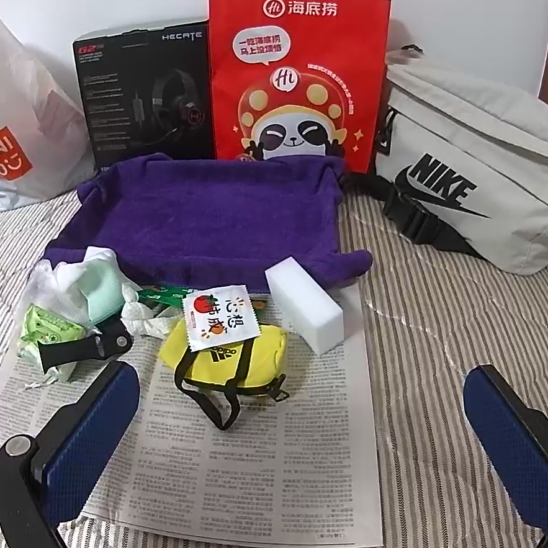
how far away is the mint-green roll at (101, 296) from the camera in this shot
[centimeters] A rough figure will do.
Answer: 33 cm
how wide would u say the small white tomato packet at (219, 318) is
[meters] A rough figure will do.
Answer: 0.06 m
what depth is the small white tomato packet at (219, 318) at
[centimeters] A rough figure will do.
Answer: 33 cm
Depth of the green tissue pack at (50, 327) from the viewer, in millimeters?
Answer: 300 mm
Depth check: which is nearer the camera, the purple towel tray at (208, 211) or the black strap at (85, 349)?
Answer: the black strap
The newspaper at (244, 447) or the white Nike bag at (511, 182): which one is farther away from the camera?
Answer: the white Nike bag
